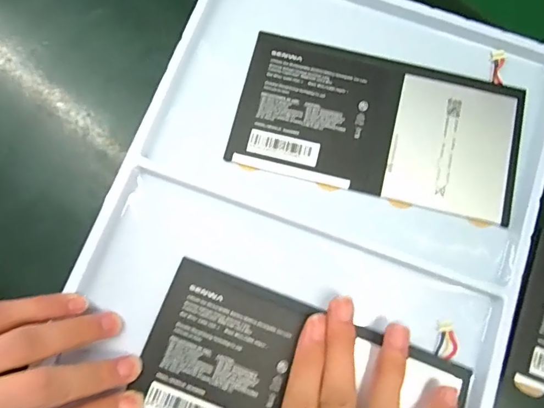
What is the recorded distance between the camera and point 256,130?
0.892 ft

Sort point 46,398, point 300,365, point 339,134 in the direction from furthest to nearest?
point 339,134 → point 300,365 → point 46,398

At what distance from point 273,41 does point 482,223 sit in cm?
17.1

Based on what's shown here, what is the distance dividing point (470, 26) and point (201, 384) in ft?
0.893

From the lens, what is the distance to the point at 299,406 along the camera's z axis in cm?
22.3

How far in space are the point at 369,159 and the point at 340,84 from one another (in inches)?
2.05

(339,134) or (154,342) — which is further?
(339,134)

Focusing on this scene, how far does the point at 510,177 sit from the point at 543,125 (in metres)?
0.041

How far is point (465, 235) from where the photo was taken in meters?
0.260

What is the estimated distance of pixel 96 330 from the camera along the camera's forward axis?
0.235 metres

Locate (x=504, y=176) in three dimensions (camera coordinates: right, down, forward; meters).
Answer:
(0.141, -0.016, 0.268)

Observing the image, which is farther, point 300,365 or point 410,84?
point 410,84

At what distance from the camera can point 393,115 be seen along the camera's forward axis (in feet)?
0.903

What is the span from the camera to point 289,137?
271mm

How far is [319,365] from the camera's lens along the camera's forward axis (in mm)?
232

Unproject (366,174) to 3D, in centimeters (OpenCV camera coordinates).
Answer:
(5.7, -1.8, 26.8)

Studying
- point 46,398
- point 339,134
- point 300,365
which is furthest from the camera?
point 339,134

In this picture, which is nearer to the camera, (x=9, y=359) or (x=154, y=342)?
(x=9, y=359)

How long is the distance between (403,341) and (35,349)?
18.0 cm

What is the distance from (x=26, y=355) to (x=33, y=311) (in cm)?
2.4

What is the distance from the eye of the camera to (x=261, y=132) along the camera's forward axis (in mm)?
272

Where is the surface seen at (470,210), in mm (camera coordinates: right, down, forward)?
(119, 4, 264)

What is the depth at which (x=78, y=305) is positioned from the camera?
0.766ft
